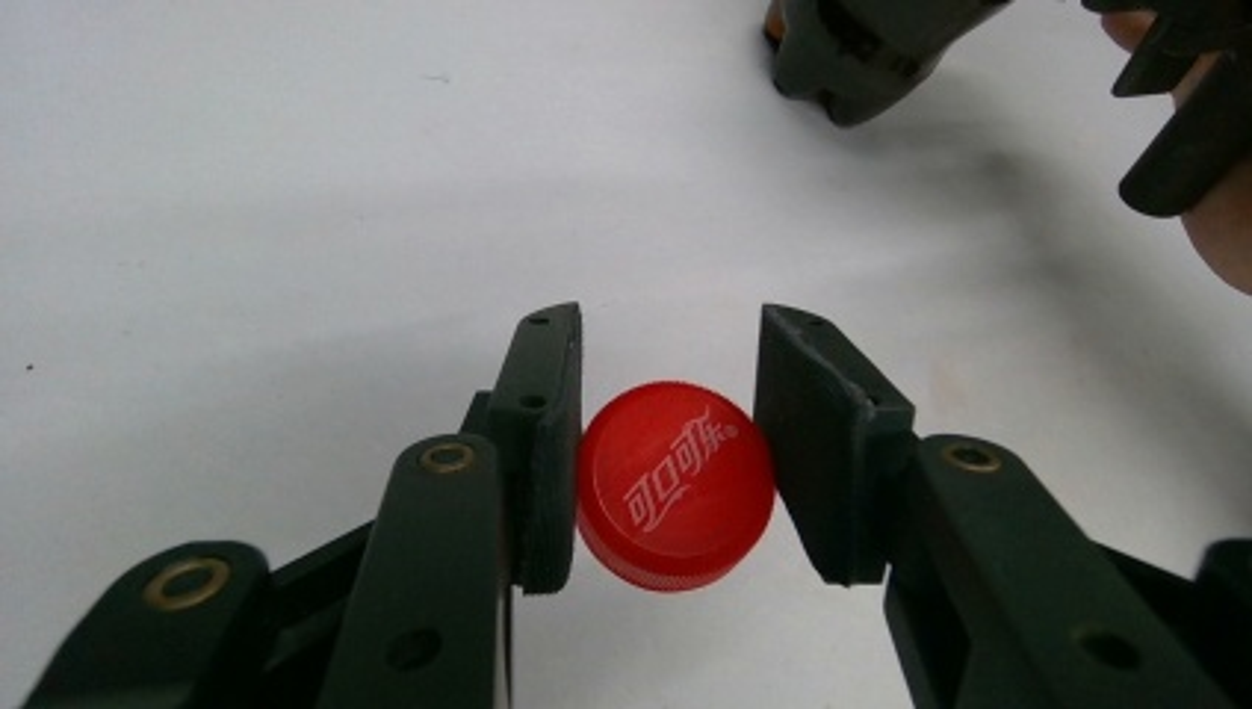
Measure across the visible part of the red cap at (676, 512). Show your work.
Real size ≈ 3.1 cm
Edges: (676, 382), (676, 589)
Size in the image = 589 - 382 = 207 px
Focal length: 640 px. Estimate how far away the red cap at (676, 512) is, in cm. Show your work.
Distance from the camera = focal length × real size / size in the image = 640 × 3.1 / 207 = 9.6 cm
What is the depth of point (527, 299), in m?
0.17
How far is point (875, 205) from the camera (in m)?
0.24
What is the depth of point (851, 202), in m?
0.23
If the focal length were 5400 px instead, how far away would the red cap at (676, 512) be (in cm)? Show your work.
Distance from the camera = focal length × real size / size in the image = 5400 × 3.1 / 207 = 80.9 cm
